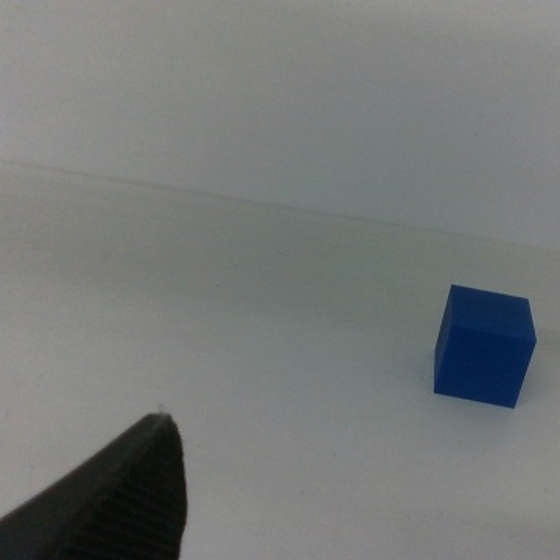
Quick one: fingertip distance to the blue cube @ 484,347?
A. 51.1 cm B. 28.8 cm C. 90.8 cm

B

